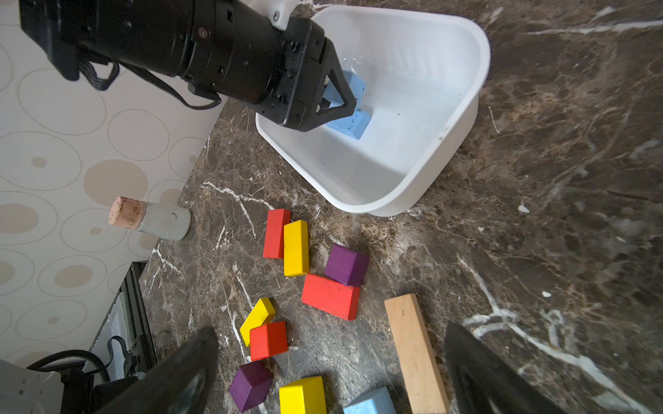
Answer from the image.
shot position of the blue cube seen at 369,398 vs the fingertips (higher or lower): Lower.
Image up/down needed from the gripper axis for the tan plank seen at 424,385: Down.
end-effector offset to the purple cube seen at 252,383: Left by 3.3 inches, down by 7.0 inches, forward by 3.1 inches.
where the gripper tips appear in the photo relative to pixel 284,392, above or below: Above.
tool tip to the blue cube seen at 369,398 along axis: 1.3 inches.
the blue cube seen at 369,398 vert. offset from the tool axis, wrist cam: Down by 4.4 inches.
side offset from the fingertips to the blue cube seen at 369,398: Right by 1.1 inches.
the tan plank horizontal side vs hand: Right.
